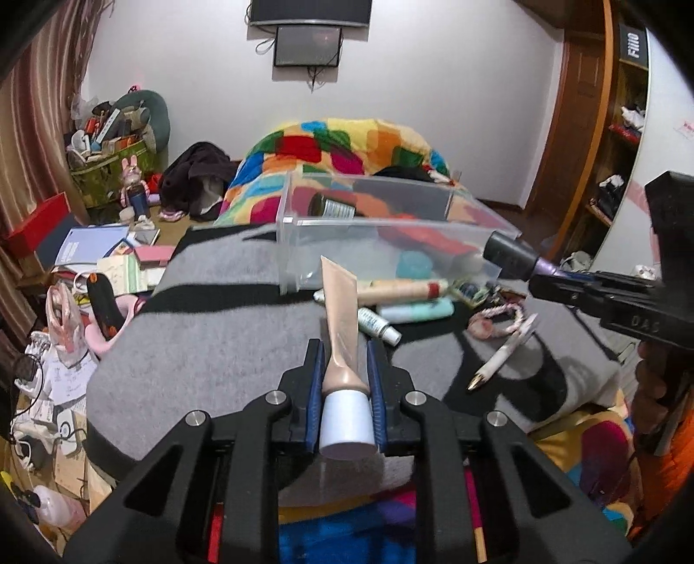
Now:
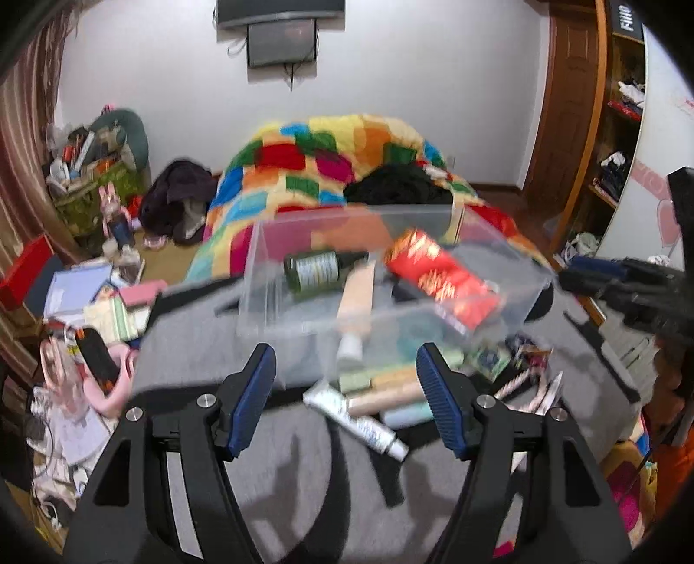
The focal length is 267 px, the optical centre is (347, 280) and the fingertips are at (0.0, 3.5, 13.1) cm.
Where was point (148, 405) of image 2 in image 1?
[172, 297]
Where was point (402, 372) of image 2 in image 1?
[399, 281]
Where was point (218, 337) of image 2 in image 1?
[243, 256]
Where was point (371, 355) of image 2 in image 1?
[374, 271]
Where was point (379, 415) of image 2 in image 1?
[375, 308]
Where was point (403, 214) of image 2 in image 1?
[405, 186]
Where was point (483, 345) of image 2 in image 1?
[466, 279]
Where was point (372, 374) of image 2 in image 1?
[373, 279]
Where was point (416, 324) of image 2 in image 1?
[412, 255]
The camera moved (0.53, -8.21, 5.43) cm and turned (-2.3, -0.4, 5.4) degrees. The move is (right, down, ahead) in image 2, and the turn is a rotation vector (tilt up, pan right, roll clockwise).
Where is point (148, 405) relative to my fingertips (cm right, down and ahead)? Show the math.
In image 1: (172, 297)
Lens distortion: too large to triangulate
Estimated depth ≈ 16.1 cm
Right of the camera ≈ -17.0 cm
Down from the camera ≈ 10.7 cm
From the fingertips = (right, down, depth) − fingertips = (-17.0, 10.7, 16.1) − (0.0, 3.5, 13.1) = (-17.0, 7.2, 3.0) cm
Is that point where the fingertips would close? no
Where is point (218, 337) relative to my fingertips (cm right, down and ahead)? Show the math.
In image 1: (243, 256)
Lens distortion: too large to triangulate
Estimated depth ≈ 22.4 cm
Right of the camera ≈ -12.0 cm
Down from the camera ≈ 5.4 cm
From the fingertips = (right, down, depth) − fingertips = (-12.0, 5.4, 22.4) − (0.0, 3.5, 13.1) = (-12.0, 1.9, 9.3) cm
Is that point where the fingertips would close? no
